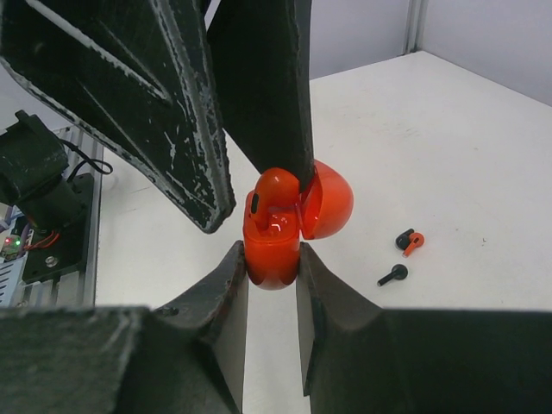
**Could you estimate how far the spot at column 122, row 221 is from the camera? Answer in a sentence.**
Measured from the camera, the spot at column 122, row 221 is 44.7 cm away.

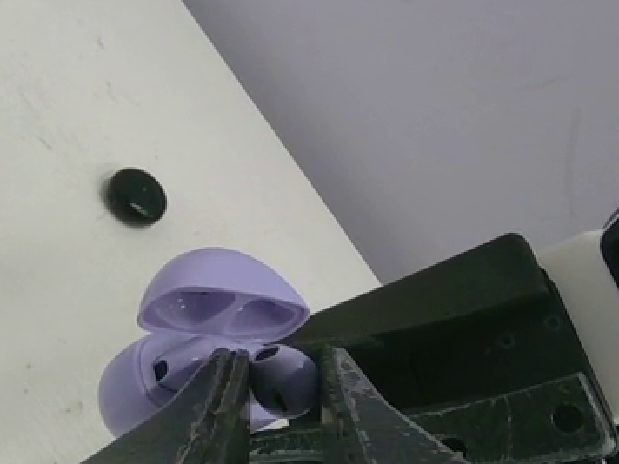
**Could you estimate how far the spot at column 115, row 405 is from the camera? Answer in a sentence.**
Measured from the camera, the spot at column 115, row 405 is 14.8 cm away.

